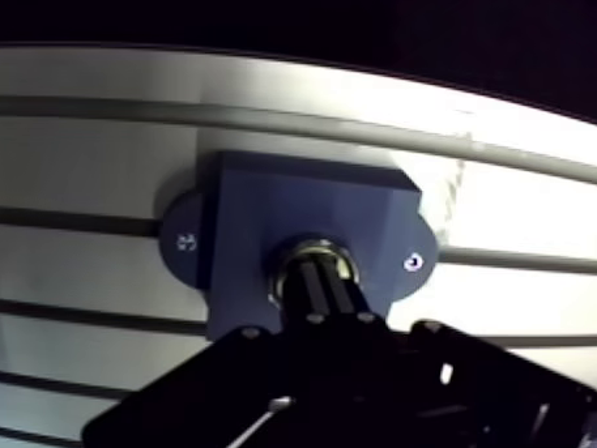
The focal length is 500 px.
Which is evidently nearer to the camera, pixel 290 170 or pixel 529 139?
pixel 290 170

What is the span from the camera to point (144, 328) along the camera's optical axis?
226 mm

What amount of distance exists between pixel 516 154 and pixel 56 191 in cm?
20.3

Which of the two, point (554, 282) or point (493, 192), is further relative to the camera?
point (554, 282)

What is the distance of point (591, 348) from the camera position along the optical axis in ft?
0.895

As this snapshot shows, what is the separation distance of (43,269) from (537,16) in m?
0.253

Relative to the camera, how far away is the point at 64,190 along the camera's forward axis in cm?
19.1

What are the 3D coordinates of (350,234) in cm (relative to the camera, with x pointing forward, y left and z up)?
(18.8, -2.0, -0.4)

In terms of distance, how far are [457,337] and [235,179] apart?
0.302 feet

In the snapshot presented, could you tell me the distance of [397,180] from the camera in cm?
19.2

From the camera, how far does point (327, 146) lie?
0.648 feet

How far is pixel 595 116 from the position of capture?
22.5cm

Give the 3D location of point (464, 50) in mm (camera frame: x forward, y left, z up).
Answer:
(199, -73, 74)

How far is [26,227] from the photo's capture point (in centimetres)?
19.6

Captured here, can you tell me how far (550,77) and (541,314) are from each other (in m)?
0.125

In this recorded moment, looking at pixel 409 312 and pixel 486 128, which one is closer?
pixel 486 128

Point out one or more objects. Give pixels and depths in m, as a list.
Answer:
- housing (311,199): 0.182 m
- slotted table (5,156): 0.181 m
- bearing (315,251): 0.183 m

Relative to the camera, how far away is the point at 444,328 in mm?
135
